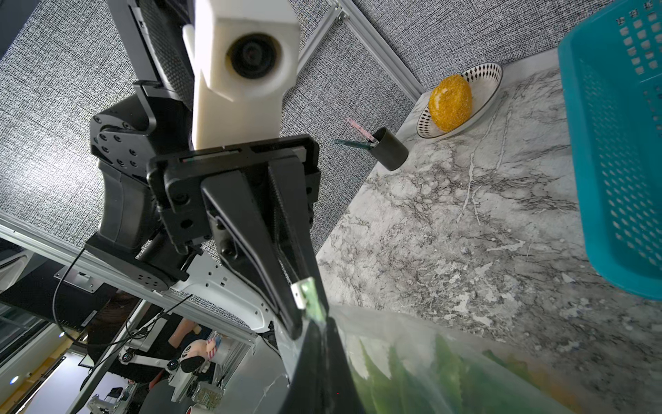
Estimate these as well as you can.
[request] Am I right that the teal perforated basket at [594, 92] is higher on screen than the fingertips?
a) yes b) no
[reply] a)
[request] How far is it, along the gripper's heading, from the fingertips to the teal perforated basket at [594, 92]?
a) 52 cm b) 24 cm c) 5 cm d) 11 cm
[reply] b)
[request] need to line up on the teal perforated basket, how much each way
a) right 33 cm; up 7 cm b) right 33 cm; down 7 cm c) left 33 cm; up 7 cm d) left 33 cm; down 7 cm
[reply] a)
